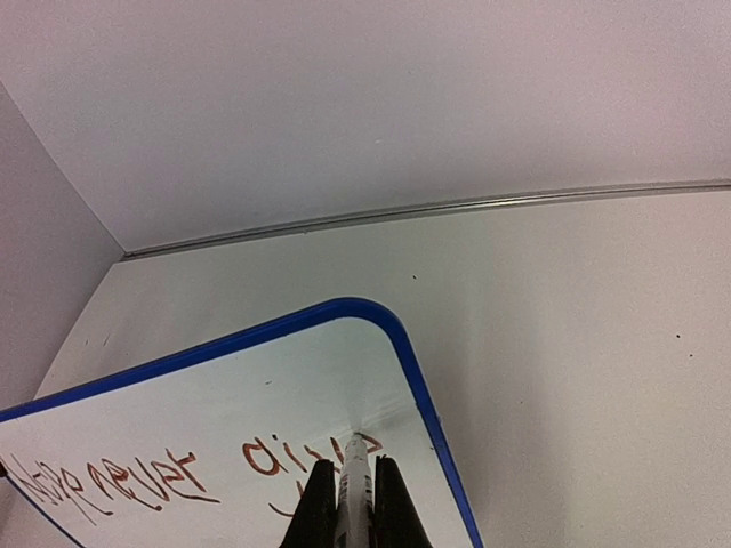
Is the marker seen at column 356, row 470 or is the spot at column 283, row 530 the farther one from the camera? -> spot at column 283, row 530
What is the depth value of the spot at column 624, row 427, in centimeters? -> 24.1
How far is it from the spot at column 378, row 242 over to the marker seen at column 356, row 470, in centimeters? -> 41.1
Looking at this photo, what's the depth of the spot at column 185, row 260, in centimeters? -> 62.1
